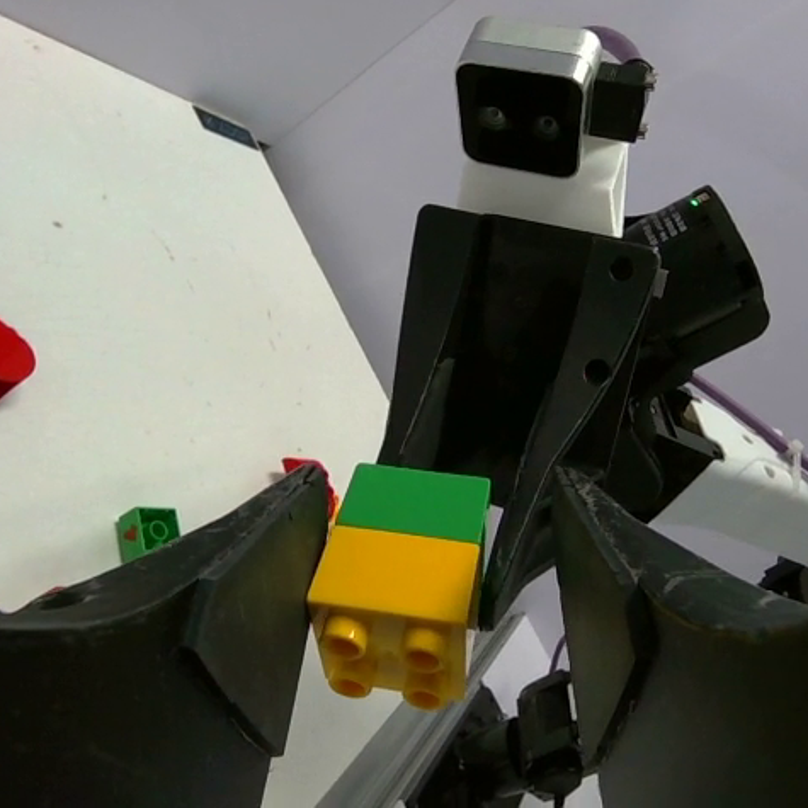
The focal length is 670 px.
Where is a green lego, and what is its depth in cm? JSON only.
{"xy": [400, 500], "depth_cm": 14.4}
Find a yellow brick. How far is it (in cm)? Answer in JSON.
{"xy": [393, 594], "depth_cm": 12.8}
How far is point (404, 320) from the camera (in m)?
0.213
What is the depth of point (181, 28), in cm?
68.4
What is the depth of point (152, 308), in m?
0.569
